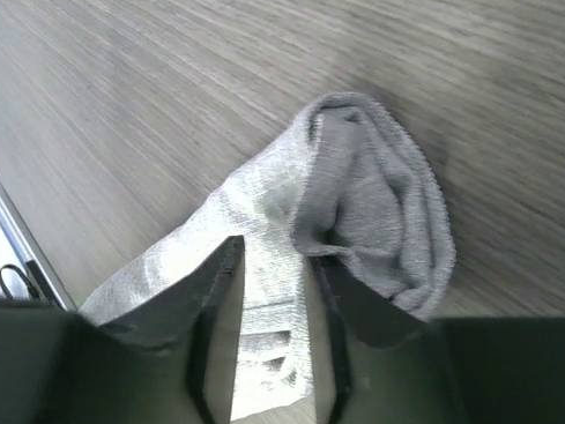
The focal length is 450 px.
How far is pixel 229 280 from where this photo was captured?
0.107m

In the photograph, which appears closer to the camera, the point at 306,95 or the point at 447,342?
the point at 447,342

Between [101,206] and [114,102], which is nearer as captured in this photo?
[114,102]

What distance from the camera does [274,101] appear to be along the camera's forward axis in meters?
0.158

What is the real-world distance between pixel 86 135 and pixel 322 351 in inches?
10.76

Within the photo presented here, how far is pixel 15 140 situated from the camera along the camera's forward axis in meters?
0.470

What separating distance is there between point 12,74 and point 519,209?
1.454 ft

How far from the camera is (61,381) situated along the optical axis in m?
0.035

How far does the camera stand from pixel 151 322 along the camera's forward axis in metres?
0.077

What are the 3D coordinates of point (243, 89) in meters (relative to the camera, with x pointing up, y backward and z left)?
(0.046, -0.169, 0.015)

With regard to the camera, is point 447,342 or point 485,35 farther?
point 485,35

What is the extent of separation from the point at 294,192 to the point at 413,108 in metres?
0.049

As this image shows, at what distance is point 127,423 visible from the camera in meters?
0.050

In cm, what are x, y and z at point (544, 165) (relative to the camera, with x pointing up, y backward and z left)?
(1.0, -9.9, -5.8)

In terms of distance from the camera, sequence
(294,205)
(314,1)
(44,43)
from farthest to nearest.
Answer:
(44,43) > (294,205) > (314,1)

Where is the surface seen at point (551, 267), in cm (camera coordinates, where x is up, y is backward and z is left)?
(-1.3, -10.5, -6.3)

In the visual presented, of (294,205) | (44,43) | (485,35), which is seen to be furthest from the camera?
(44,43)

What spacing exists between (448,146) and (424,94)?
0.048 ft

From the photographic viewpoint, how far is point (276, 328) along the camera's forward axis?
0.178 metres

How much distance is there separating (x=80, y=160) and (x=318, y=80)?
0.818ft

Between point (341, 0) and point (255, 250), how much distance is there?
9.5 centimetres

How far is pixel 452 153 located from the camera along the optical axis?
0.115 metres

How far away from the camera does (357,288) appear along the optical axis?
3.90 inches
